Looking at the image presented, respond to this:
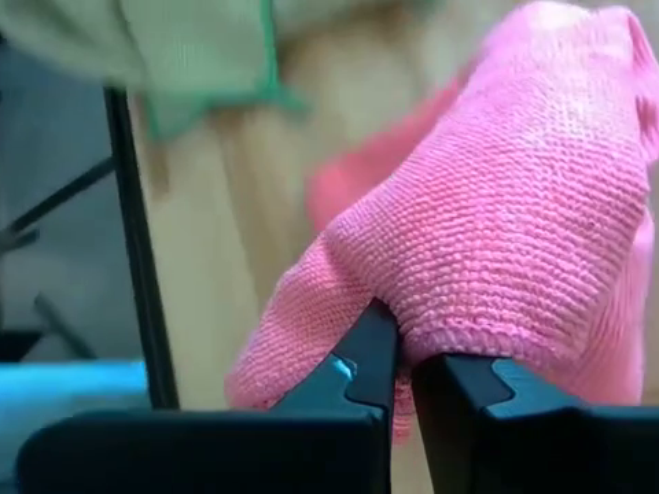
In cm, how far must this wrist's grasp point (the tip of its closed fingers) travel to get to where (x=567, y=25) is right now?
9.7

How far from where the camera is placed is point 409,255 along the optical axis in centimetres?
9.7

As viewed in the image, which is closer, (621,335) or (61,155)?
(621,335)

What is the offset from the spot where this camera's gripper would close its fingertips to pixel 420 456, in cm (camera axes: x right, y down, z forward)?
(1.8, 7.0, 7.7)

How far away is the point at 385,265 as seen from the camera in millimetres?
101

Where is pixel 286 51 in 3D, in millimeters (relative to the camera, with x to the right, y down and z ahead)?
(-25, -115, 266)

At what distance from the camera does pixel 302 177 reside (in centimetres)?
24.2

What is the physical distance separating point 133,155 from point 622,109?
0.296 meters

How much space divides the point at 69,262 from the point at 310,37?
188.4 cm

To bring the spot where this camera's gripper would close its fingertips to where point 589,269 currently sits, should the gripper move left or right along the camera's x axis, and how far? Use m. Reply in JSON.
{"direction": "right", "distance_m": 0.034}

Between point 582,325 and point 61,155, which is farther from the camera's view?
point 61,155

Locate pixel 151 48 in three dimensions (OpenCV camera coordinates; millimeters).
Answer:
(-99, -111, 258)

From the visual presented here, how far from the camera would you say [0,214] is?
2186mm

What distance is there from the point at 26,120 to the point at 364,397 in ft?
8.852

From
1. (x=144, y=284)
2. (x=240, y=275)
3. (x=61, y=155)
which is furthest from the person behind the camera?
(x=61, y=155)

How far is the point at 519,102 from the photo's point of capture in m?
0.112

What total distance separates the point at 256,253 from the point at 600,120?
0.595 feet

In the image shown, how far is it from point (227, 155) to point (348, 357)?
0.726ft

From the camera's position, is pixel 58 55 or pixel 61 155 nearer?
pixel 58 55

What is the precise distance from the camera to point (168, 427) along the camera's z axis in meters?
0.034

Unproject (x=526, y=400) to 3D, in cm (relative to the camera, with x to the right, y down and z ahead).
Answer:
(2.7, 2.1, 5.9)

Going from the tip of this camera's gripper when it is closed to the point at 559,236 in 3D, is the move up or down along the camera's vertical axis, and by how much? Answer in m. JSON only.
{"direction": "up", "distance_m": 0.020}

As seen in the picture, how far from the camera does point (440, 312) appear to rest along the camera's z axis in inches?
3.35

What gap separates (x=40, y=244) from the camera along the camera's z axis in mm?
1974

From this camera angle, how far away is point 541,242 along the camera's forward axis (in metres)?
0.088

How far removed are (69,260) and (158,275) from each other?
1.812m

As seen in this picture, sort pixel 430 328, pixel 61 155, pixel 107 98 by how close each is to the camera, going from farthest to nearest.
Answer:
pixel 61 155 > pixel 107 98 > pixel 430 328
